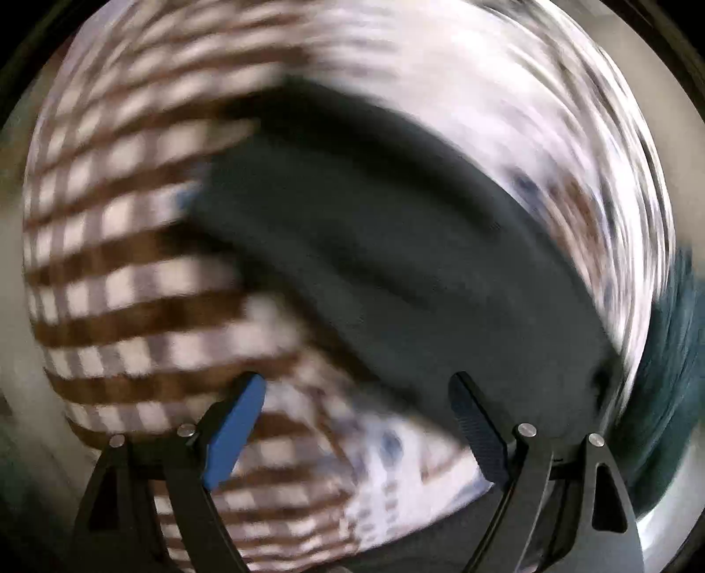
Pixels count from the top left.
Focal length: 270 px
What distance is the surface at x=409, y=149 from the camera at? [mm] 113 mm.
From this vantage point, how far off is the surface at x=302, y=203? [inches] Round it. 4 in.
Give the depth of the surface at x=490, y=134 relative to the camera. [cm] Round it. 13 cm.
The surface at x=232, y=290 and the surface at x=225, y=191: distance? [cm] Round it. 4 cm.
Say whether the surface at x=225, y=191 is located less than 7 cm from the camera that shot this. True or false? False.
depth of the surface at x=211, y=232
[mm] 101 mm.
